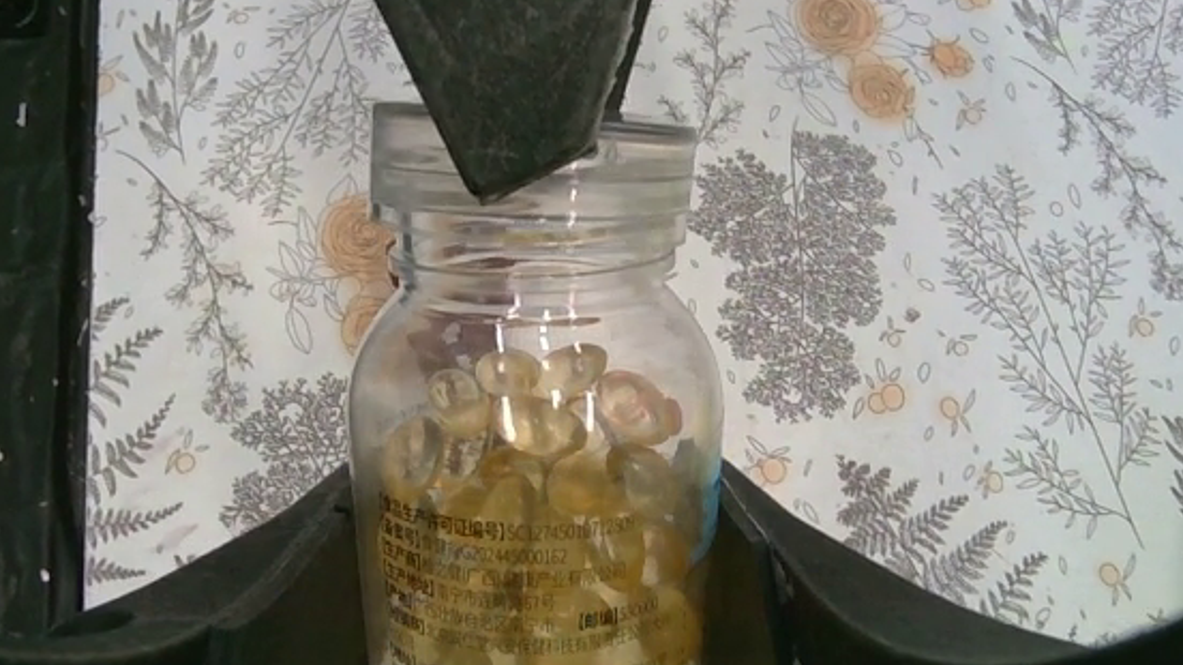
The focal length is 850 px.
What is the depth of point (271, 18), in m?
0.377
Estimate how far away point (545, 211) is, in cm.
9.1
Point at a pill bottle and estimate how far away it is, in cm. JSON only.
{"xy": [536, 387], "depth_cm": 9.5}
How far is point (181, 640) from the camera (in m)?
0.068
